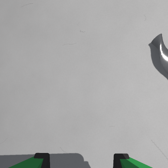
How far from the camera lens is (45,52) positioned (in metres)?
0.181

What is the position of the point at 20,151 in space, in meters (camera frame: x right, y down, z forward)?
(-0.051, 0.055, 0.173)

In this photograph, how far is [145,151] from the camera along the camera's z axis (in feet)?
0.451

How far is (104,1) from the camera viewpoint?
168mm

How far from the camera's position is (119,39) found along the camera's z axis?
6.21 inches

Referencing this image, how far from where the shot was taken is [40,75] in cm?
17.9

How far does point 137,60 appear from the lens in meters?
0.150

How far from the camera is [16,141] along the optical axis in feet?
0.578

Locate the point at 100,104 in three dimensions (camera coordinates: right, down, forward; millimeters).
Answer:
(11, 15, 155)

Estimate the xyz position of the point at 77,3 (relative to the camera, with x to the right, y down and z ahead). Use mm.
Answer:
(-5, -66, 177)

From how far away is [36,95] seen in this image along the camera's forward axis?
17.7 centimetres

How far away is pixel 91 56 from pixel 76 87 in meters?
0.026

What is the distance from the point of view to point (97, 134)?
0.497 ft

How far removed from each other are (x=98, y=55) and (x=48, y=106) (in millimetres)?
56
